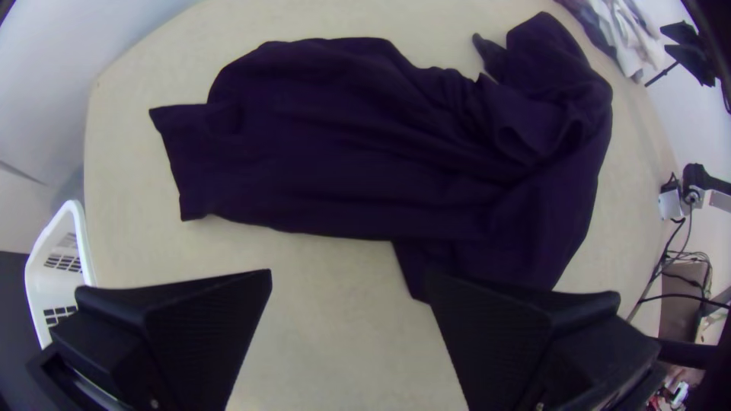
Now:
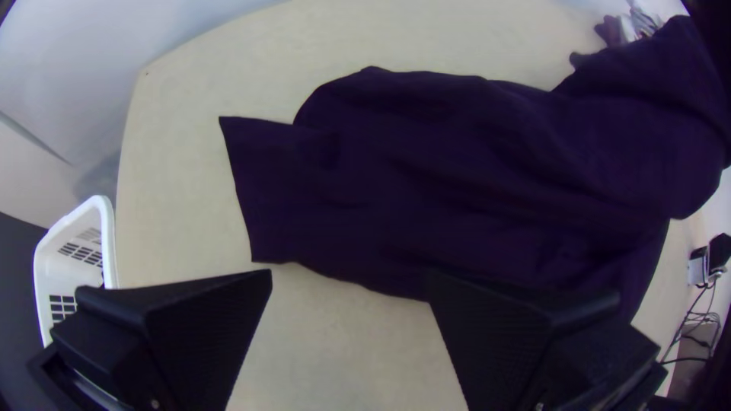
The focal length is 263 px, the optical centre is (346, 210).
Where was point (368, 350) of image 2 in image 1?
[287, 288]
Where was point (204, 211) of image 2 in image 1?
[149, 191]
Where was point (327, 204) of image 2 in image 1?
[233, 162]
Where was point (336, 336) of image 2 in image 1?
hidden
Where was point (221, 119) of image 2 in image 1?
[151, 110]
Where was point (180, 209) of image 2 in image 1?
[132, 193]
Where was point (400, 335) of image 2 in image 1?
[312, 271]
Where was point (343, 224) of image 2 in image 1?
[245, 176]
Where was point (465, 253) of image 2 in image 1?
[355, 186]
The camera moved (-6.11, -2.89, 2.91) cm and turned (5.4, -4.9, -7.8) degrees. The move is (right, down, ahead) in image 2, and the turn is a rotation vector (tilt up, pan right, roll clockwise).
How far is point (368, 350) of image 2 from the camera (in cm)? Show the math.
In image 1: (287, 288)
Lens distortion: too large to triangulate
Estimated depth ≈ 18.8 cm
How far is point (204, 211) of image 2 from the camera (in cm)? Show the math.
In image 1: (149, 191)
Lens distortion: too large to triangulate
Estimated depth ≈ 22.7 cm
